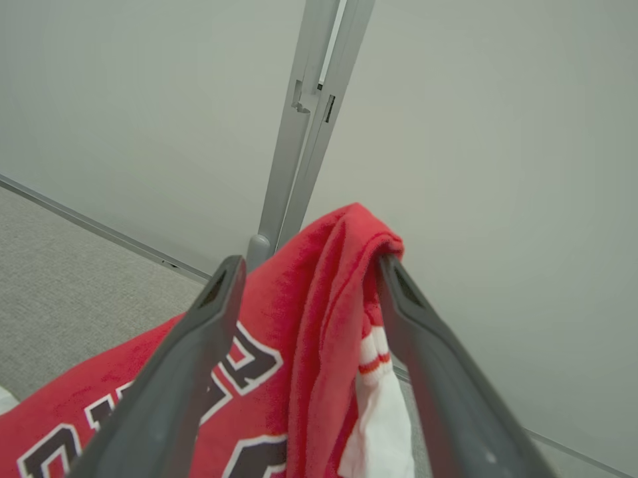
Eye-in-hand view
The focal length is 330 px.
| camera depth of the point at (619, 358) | 0.497 meters. |
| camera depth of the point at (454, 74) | 0.379 meters. |
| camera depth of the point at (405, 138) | 0.427 meters. |
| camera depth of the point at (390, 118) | 0.420 meters. |
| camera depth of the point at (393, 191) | 0.464 meters. |
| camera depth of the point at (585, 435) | 0.574 meters. |
